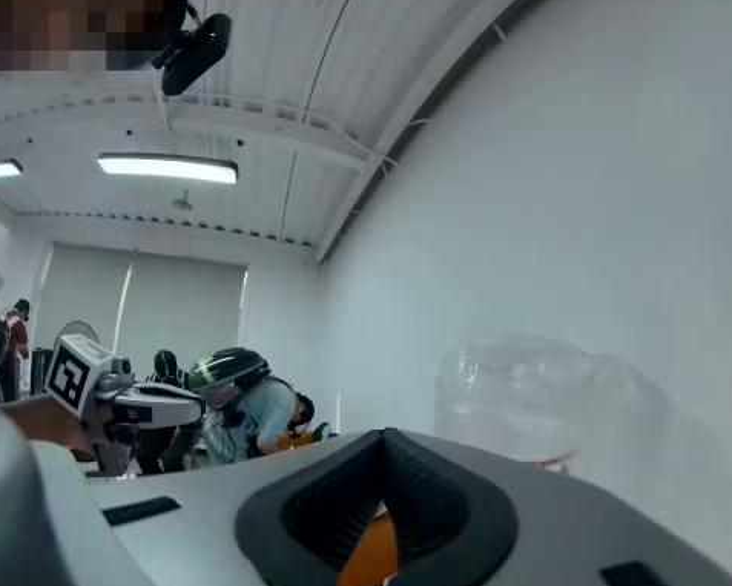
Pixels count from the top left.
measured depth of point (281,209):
257.1 cm.
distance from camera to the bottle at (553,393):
22.7 cm.
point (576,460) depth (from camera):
18.9 cm.
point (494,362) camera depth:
29.0 cm.
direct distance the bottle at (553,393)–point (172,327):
378.3 cm.
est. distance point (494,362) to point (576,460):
18.7 cm.
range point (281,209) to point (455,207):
220.1 cm.
